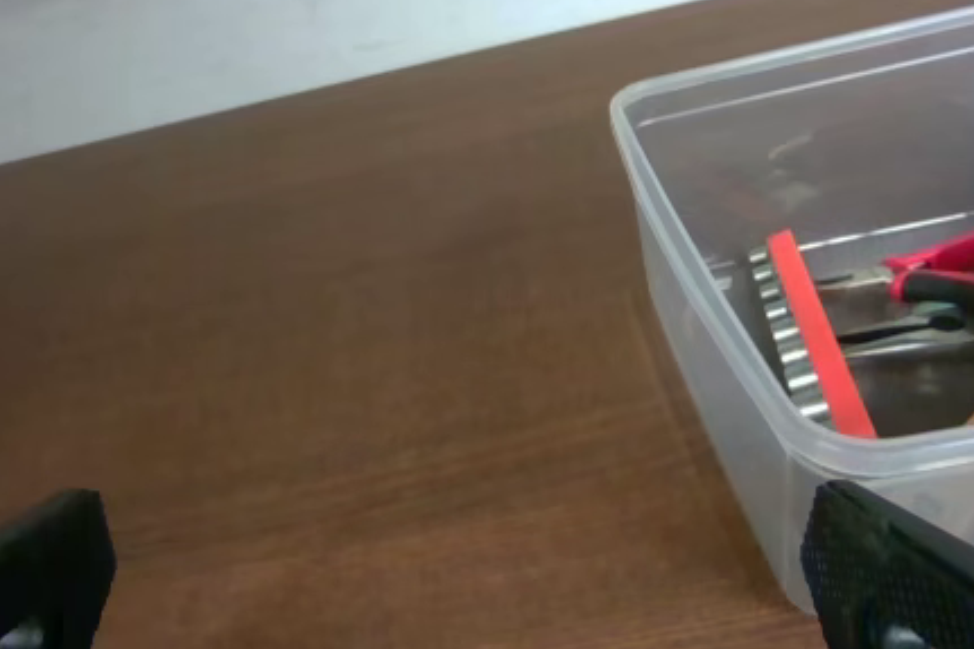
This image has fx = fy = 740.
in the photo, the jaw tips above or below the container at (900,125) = below
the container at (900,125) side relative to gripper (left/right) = right
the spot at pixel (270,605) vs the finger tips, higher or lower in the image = lower
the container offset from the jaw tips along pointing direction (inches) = 9.0
